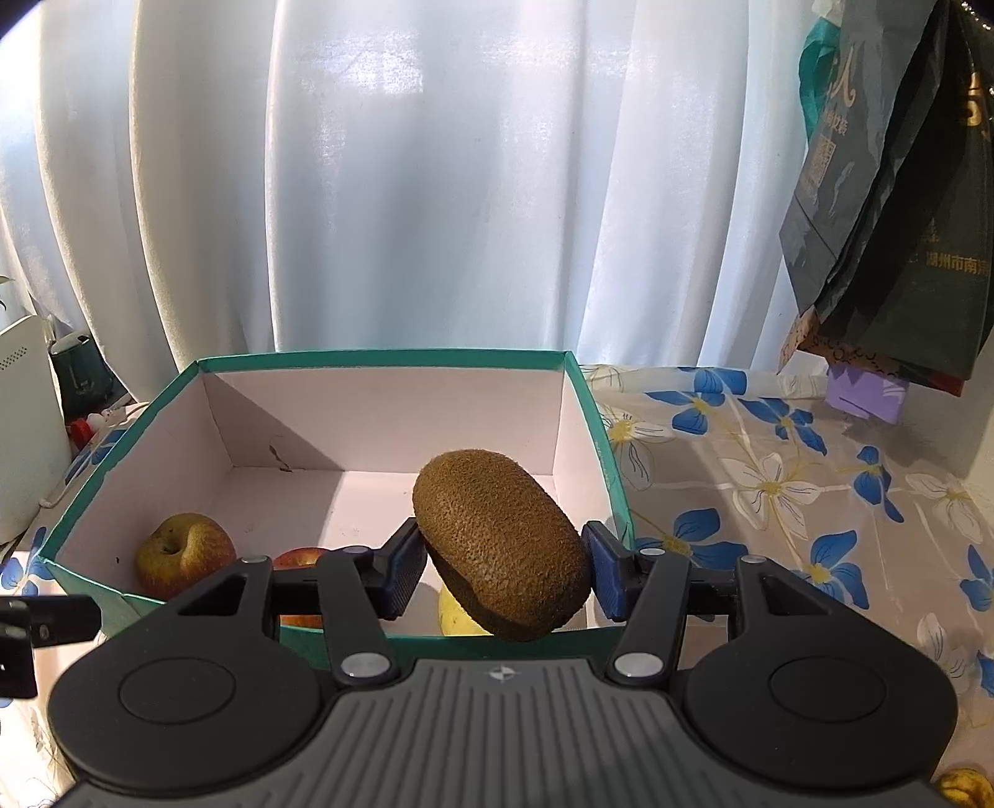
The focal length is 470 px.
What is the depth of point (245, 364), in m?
0.30
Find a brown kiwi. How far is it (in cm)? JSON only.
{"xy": [505, 550], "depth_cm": 11.1}
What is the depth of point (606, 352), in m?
0.53
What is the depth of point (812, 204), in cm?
29.7
